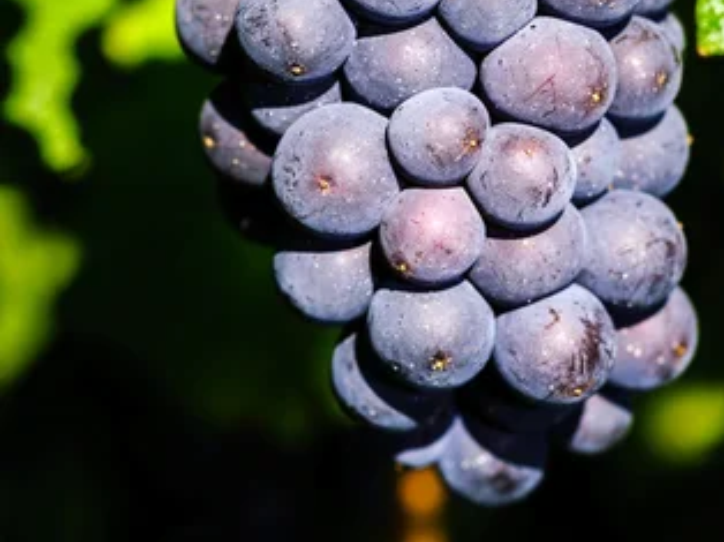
Planning a pinch grasp on the dark blue grape @ <552, 77>: how wide is it? Tell me briefly.
I'd put it at 0.6 inches.
Compute the depth of the dark blue grape @ <552, 77> in camera coordinates. Tell me briefly.
Approximately 10.3 inches.
